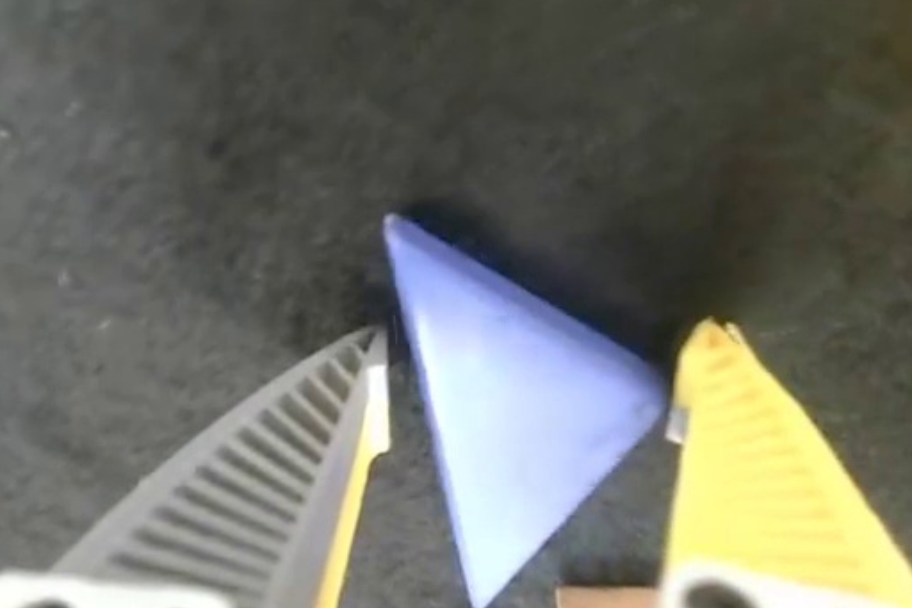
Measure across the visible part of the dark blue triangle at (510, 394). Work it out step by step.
True span ≈ 3.3 cm
Edges: (428, 414), (646, 363)
Span in pixels = √((646 − 428)² + (414 − 363)²) = 224 px
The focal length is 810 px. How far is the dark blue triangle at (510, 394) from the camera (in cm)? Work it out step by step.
Distance from the camera = focal length × true span ÷ span in pixels = 810 × 3.3 ÷ 224 = 11.9 cm
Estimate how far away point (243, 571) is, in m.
0.08
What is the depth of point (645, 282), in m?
0.12
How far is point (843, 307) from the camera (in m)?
0.12
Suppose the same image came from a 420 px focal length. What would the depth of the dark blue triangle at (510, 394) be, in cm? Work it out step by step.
Distance from the camera = focal length × true span ÷ span in pixels = 420 × 3.3 ÷ 224 = 6.2 cm
